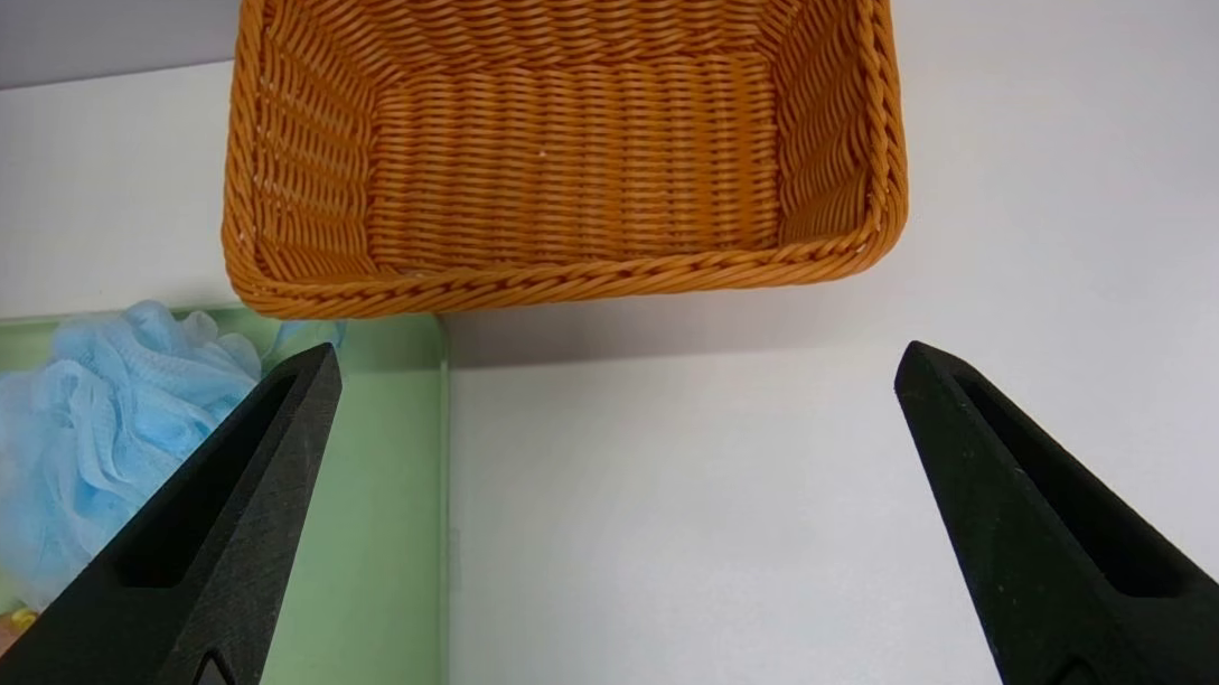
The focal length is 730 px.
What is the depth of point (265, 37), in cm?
35.2
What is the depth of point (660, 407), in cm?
37.6
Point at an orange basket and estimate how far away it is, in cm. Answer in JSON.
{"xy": [509, 148], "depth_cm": 40.7}
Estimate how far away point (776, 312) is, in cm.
37.7
